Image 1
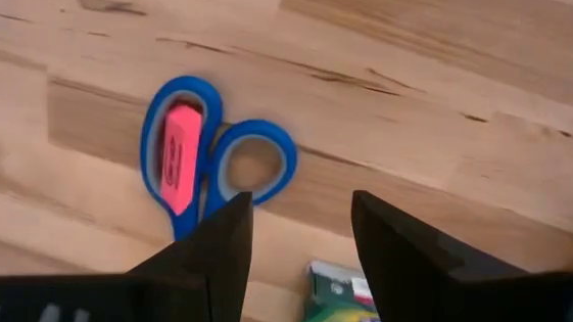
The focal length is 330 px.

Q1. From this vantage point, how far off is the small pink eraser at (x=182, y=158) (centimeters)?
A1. 15.8

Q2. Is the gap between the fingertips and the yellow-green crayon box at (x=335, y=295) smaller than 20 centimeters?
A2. yes

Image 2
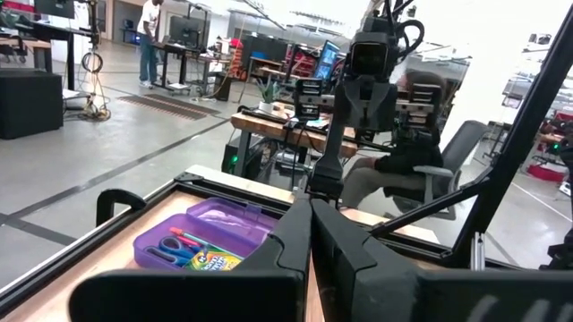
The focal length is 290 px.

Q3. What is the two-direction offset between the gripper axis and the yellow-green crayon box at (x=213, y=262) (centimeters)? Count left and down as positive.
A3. [14.0, 27.4]

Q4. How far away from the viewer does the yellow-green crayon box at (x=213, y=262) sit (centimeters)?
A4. 49.7

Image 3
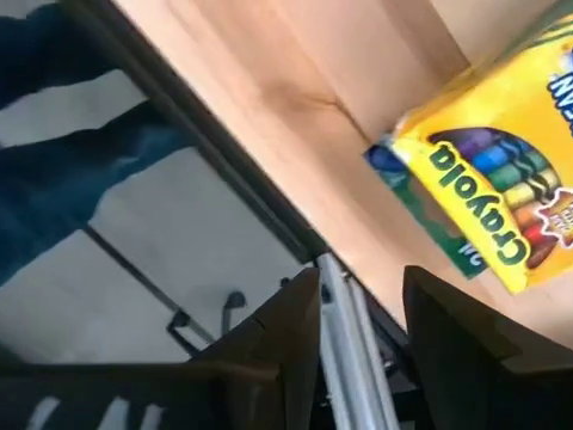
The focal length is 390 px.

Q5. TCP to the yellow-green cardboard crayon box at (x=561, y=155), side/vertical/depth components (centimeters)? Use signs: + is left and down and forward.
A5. [-6.0, -3.1, 2.0]

